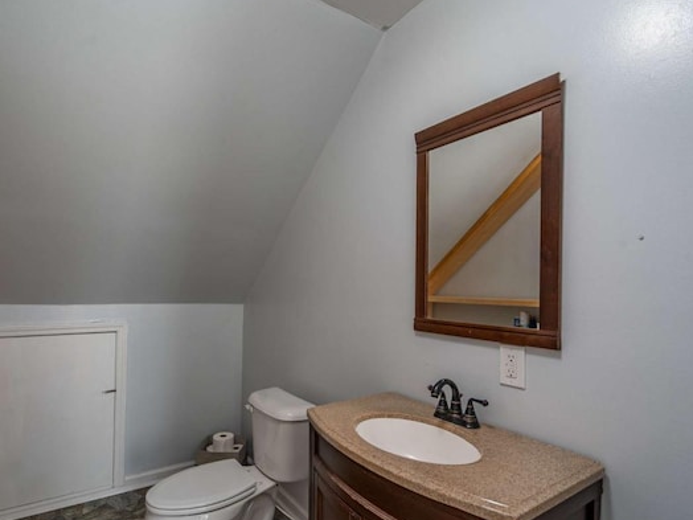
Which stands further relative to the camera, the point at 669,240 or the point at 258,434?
the point at 258,434

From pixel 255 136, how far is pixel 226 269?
949 millimetres

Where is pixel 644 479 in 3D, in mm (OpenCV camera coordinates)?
(696, 517, 966)

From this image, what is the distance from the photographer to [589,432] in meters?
1.06

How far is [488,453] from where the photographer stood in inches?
40.9

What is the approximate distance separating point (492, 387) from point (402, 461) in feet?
1.51

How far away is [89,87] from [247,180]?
0.79 m

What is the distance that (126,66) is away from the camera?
144 centimetres

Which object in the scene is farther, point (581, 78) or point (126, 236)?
point (126, 236)

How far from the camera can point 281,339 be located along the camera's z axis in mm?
2374

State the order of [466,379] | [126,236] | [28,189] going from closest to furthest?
[466,379], [28,189], [126,236]

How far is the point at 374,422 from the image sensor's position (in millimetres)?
1302

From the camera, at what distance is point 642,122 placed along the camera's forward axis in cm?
101

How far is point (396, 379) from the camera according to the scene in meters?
1.60

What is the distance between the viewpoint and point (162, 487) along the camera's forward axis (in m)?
1.60

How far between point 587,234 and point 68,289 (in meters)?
2.44

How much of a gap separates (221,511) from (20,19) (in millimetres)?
1935

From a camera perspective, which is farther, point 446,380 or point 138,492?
point 138,492

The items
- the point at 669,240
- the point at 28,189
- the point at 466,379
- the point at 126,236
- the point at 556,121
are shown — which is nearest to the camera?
the point at 669,240

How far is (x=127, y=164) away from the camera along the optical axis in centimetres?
172

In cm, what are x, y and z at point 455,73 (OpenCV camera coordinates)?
(38, -66, 144)

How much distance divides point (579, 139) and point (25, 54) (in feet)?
5.87

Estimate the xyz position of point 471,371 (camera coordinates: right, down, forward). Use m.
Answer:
(0.41, 0.37, 1.33)
